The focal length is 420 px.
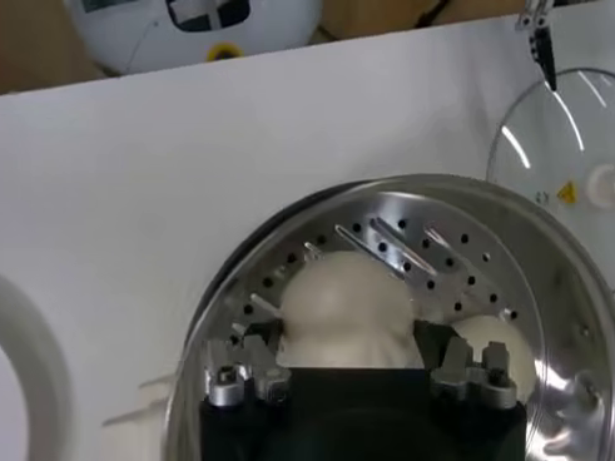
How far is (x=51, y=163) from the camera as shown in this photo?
39.6 cm

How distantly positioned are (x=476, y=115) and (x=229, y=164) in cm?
29.2

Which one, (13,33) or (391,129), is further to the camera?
(13,33)

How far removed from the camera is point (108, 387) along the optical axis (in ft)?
1.358

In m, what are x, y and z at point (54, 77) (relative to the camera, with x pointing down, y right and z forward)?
(-0.394, -0.650, 1.100)

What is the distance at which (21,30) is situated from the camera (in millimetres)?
1086

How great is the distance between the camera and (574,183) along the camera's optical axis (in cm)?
50.1

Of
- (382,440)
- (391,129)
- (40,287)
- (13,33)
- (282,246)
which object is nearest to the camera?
(382,440)

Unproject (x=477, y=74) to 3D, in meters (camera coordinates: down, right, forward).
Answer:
(-0.184, 0.201, 0.480)

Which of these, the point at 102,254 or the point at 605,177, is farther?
the point at 605,177

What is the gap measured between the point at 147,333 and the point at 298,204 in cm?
24.2

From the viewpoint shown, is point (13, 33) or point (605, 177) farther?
point (13, 33)

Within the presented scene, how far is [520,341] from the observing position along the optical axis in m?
0.296

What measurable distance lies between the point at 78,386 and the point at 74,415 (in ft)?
0.093

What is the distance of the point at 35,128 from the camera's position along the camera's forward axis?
0.393 m

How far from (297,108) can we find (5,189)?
284 mm

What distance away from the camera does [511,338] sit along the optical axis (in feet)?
0.960

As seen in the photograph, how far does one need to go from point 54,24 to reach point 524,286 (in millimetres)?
1262

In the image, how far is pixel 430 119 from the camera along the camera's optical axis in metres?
0.469

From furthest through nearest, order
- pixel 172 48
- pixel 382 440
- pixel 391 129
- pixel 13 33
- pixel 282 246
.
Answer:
pixel 13 33 > pixel 172 48 > pixel 391 129 > pixel 282 246 > pixel 382 440

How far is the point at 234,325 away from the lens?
28.1 cm

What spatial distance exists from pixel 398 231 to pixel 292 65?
234 millimetres

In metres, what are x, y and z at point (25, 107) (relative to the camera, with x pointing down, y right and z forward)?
(-0.112, -0.256, 0.390)
